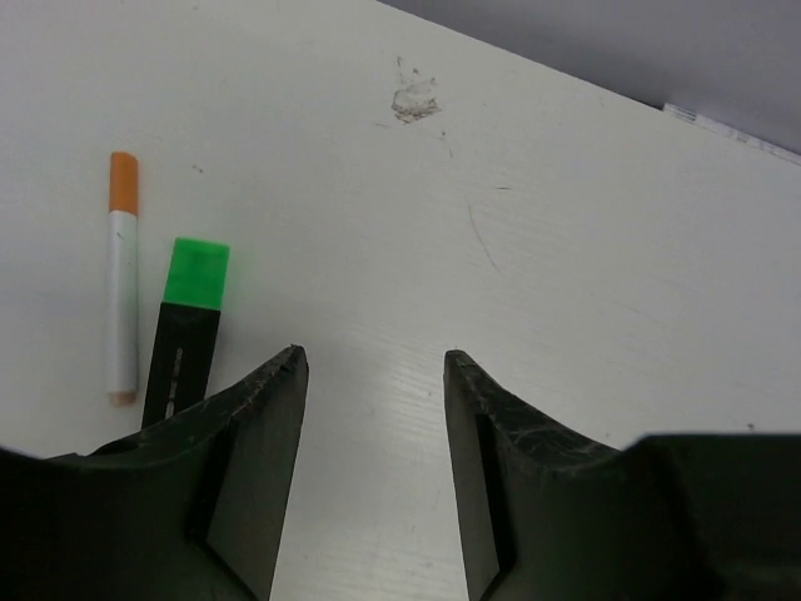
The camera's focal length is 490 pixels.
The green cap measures 0.026 m across.
